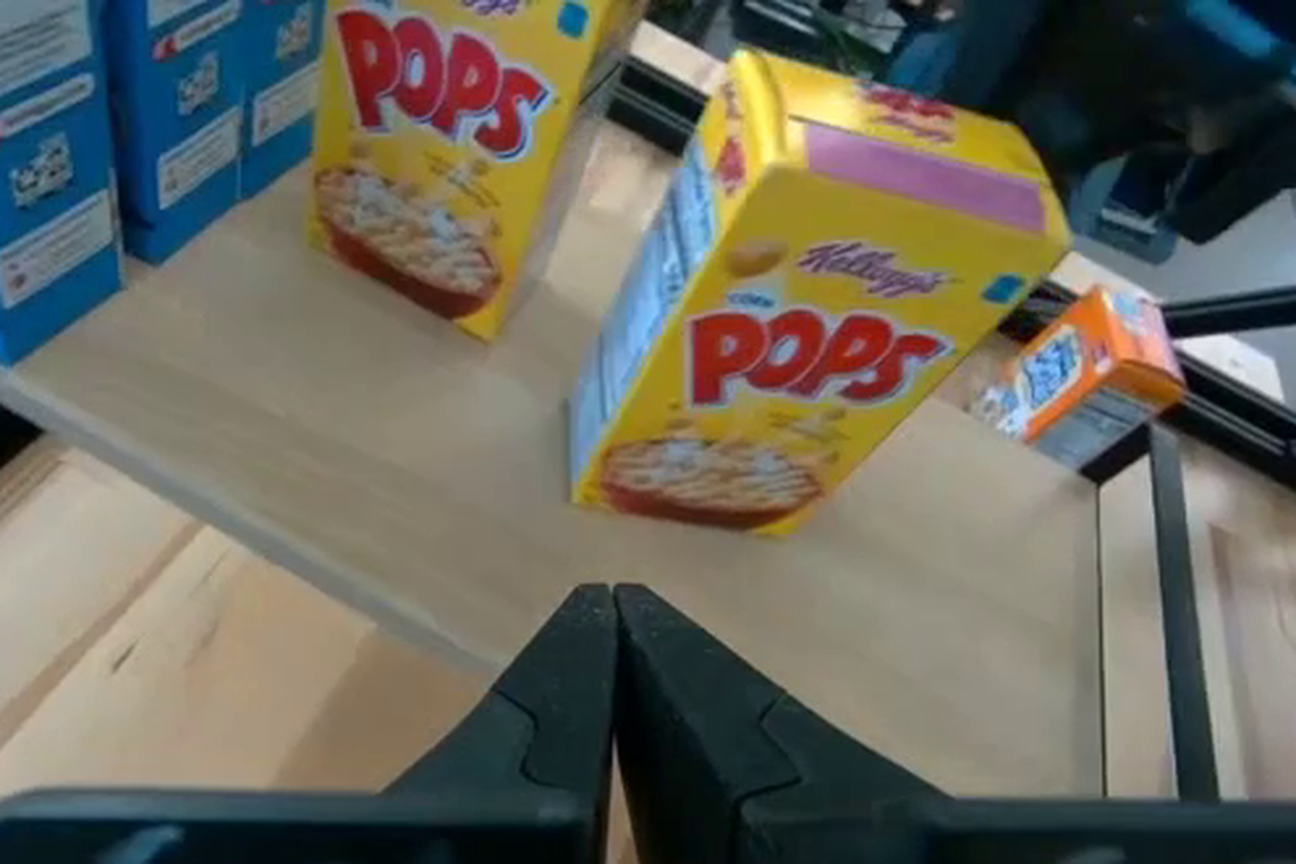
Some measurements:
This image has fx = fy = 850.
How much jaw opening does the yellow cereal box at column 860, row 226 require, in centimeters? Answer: approximately 7.6 centimeters
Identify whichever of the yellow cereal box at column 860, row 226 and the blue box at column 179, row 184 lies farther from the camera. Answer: the blue box
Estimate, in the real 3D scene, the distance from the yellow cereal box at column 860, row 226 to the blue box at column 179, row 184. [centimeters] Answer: approximately 18.8 centimeters
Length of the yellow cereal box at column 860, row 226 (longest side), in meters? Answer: approximately 0.124 meters
